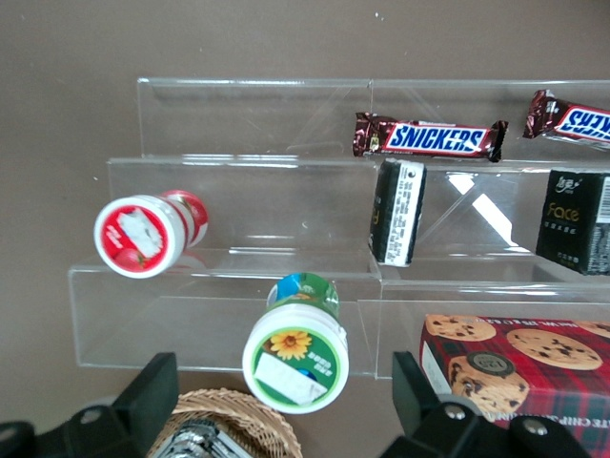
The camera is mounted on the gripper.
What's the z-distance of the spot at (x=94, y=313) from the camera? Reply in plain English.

It's 279 mm away.

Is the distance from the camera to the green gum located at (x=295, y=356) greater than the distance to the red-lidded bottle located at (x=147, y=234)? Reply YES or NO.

NO

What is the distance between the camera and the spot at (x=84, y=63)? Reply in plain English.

About 385 mm from the camera.

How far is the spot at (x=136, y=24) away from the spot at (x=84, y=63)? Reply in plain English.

About 70 mm apart.

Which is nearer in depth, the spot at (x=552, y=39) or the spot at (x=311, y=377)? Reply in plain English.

The spot at (x=311, y=377) is nearer.

